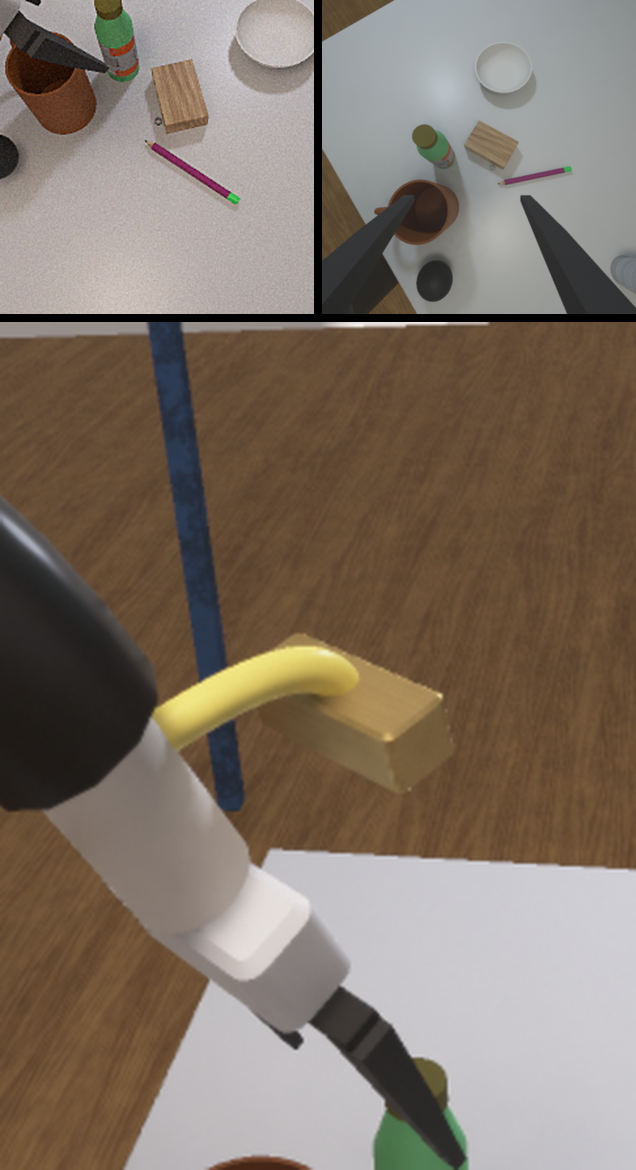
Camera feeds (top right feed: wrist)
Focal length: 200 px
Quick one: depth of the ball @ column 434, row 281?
29.4 centimeters.
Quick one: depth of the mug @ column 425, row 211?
36.3 centimeters.
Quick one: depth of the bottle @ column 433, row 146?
26.7 centimeters.
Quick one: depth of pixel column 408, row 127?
40.1 centimeters.
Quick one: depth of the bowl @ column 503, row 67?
42.1 centimeters.
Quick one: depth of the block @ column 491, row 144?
36.2 centimeters.
